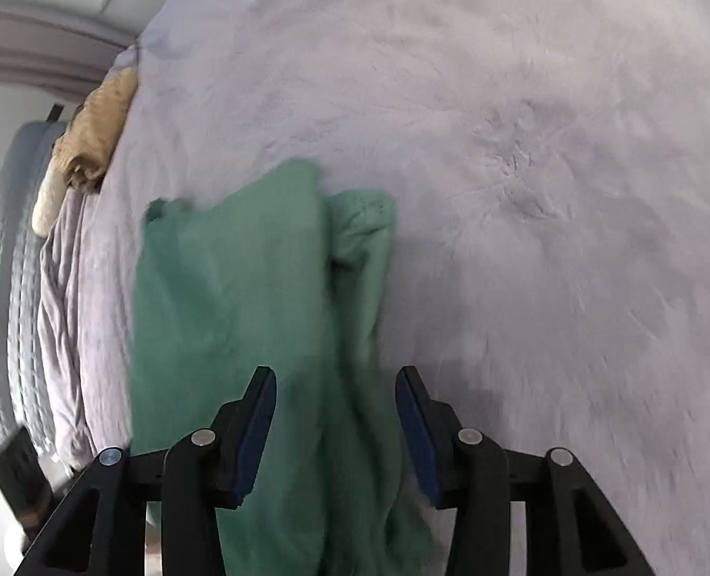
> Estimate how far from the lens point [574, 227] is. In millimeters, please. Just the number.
115
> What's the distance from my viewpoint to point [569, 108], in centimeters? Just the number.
11.4
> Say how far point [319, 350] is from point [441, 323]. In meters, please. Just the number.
0.059
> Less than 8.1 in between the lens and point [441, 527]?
yes
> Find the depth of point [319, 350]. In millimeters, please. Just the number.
151
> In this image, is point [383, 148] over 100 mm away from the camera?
yes
